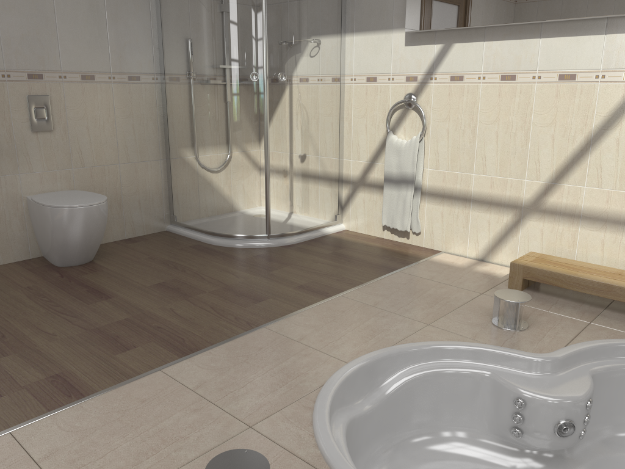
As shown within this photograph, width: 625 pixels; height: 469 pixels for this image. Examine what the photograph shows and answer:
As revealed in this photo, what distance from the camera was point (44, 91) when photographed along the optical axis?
10.1 feet

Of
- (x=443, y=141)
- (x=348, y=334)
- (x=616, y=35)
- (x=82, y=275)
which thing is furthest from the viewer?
(x=443, y=141)

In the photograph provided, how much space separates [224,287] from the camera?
9.02 feet

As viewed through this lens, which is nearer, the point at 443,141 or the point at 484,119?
the point at 484,119

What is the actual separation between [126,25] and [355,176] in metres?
1.75

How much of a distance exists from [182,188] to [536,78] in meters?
2.27

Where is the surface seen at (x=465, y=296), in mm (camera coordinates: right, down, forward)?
(746, 302, 2640)

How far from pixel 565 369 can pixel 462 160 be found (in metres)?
1.47

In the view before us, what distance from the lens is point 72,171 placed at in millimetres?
3282

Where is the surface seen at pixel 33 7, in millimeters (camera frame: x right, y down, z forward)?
(-1530, -1245, 2965)

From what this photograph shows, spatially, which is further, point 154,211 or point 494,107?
point 154,211

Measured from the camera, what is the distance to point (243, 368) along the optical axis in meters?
1.95

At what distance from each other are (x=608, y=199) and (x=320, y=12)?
1.98 m

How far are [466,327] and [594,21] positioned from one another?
1.58 meters

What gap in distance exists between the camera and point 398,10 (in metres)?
3.27

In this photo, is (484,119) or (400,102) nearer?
(484,119)

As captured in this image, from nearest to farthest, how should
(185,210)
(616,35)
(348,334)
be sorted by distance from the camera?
(348,334) < (616,35) < (185,210)

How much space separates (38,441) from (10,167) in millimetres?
1987

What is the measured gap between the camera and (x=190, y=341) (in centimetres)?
216

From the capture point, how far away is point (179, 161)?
3632 mm

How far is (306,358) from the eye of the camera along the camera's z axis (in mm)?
2028

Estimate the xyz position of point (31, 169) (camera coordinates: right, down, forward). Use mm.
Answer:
(-1614, -373, 3107)

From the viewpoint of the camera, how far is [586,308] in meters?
2.50
